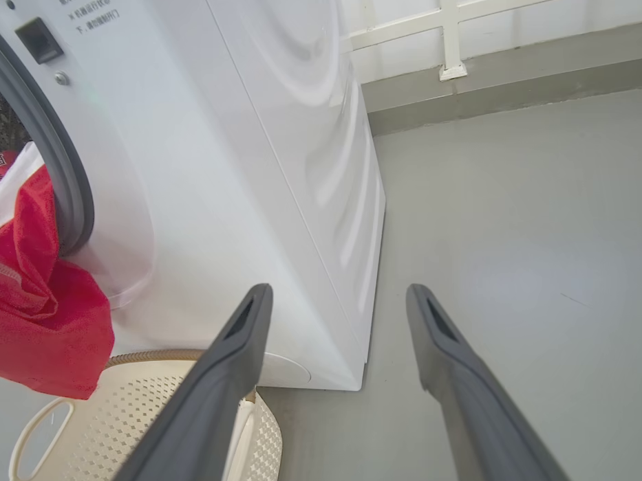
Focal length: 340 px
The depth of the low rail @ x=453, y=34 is 837mm.
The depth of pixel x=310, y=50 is 344mm.
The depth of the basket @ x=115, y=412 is 464mm.
